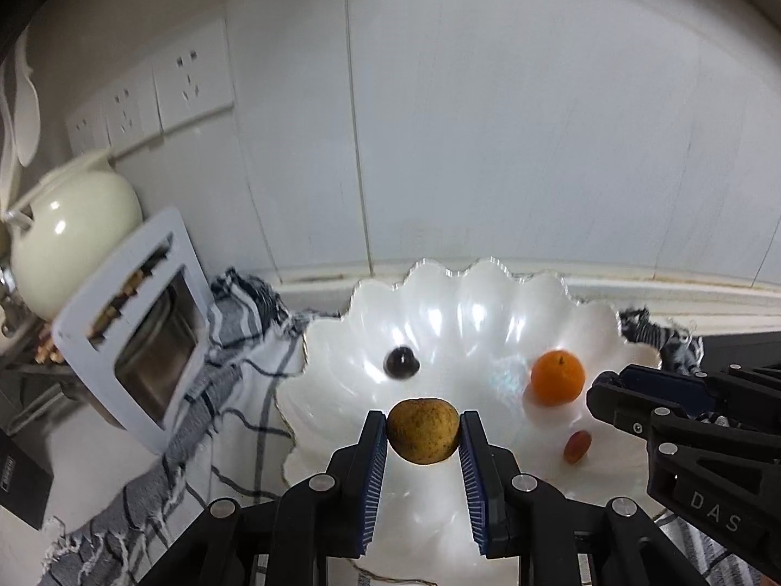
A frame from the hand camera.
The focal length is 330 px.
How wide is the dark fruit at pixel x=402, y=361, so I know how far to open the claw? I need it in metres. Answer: 0.030 m
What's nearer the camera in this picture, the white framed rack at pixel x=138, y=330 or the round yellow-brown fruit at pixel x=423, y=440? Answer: the round yellow-brown fruit
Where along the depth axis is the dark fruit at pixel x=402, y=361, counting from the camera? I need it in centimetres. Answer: 27.8 cm
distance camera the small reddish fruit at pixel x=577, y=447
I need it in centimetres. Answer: 22.3 cm
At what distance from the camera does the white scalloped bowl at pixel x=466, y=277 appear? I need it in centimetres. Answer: 31.4 cm
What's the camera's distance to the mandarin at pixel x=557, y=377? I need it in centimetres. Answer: 24.9 cm
